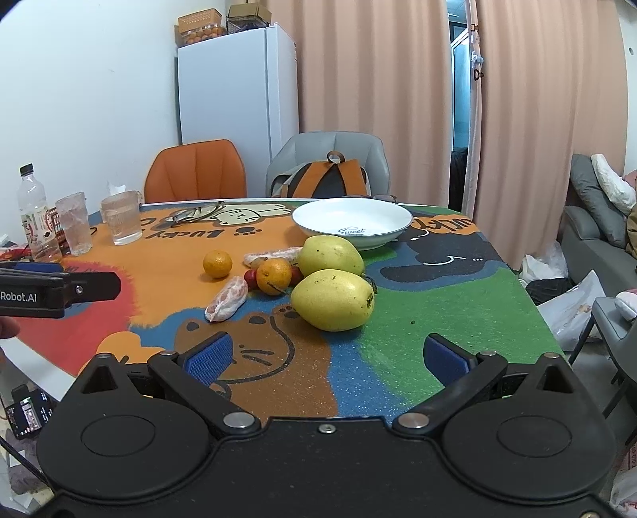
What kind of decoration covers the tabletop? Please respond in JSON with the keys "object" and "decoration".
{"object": "tabletop", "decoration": "colourful cartoon animals"}
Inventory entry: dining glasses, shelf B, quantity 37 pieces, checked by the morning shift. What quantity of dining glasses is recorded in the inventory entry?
37 pieces
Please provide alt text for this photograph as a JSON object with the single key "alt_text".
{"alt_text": "A black gripper in front of a colourful table holding fruit, a white dish, glasses and a bottle, with chairs and curtains behind."}
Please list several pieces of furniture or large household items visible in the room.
Table, chairs, refrigerator, curtains
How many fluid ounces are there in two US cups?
16 fluid ounces
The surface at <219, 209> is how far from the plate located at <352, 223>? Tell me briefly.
Best guess: 0.323m.
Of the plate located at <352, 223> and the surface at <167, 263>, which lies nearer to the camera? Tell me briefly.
The surface at <167, 263> is nearer the lens.
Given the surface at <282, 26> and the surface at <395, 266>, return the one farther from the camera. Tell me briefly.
That would be the surface at <282, 26>.
